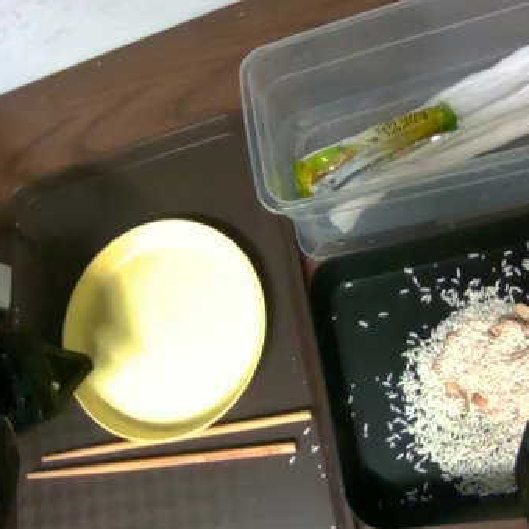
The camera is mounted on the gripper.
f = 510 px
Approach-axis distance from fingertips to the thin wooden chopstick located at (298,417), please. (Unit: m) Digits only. 0.234
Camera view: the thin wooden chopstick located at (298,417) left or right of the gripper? right
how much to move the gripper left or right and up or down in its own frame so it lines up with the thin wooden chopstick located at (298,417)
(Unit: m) right by 0.028 and down by 0.186
